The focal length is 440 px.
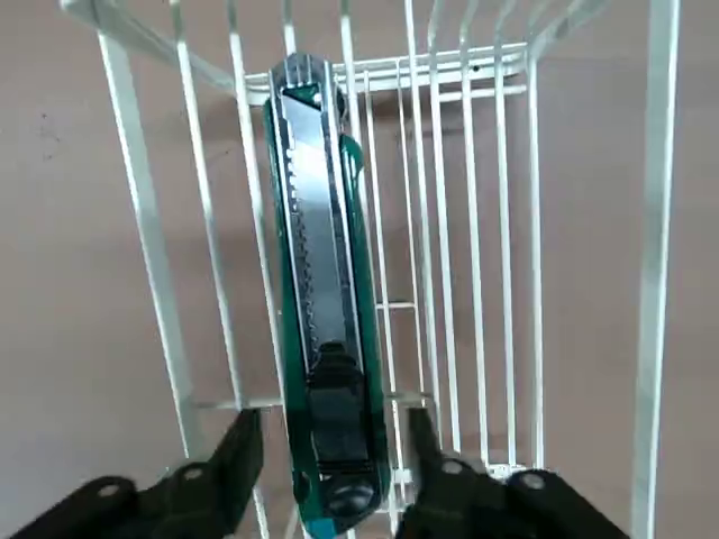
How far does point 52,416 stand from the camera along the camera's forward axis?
1.147ft

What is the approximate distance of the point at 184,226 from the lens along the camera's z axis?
0.311m

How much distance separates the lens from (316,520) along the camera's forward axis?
0.518ft

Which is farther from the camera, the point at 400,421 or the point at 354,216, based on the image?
the point at 400,421

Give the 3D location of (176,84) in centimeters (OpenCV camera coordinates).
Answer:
(-12.4, -12.6, 29.1)

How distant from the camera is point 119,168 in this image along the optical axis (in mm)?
305

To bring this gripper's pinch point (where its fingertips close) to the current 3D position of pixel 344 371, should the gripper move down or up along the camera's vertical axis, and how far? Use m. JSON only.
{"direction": "up", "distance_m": 0.021}

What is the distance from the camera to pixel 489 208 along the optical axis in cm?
29.7

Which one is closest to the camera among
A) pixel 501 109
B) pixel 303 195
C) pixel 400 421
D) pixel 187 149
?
pixel 303 195

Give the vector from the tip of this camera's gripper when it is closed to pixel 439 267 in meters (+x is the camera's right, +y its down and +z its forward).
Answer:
(0.064, -0.057, 0.151)

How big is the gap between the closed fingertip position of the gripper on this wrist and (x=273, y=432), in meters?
0.208

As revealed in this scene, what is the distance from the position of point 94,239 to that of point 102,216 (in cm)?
1.9

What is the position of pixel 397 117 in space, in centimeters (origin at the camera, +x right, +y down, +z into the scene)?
(2.4, -10.2, 28.8)

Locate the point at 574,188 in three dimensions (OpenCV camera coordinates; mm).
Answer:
(143, -56, 291)

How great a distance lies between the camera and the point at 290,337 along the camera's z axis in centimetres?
14.9

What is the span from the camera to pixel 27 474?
0.362 metres

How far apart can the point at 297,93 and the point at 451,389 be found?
0.835 ft

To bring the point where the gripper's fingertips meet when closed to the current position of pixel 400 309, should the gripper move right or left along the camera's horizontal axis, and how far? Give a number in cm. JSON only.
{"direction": "right", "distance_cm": 3.7}

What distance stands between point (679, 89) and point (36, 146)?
43.3cm

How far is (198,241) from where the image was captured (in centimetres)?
31.3

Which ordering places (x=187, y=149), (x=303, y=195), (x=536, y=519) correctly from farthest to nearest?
1. (x=187, y=149)
2. (x=303, y=195)
3. (x=536, y=519)

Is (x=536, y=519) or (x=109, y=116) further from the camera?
(x=109, y=116)

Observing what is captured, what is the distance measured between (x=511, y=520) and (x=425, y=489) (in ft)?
0.064

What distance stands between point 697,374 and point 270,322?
31.0cm

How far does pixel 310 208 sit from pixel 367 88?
0.174 m

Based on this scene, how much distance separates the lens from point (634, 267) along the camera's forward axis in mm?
299

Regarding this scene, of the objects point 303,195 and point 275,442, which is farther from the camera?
point 275,442
